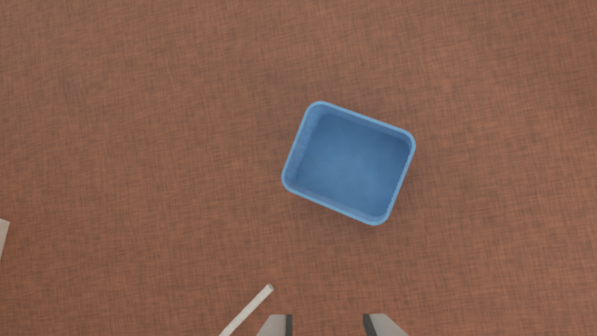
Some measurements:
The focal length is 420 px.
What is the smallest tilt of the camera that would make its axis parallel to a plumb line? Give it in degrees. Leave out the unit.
13
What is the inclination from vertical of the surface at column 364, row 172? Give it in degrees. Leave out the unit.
90
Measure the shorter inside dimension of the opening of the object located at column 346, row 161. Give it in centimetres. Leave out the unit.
6.7
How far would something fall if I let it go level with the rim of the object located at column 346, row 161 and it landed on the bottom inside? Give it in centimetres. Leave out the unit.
4.7
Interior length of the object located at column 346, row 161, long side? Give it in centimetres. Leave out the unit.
8.0
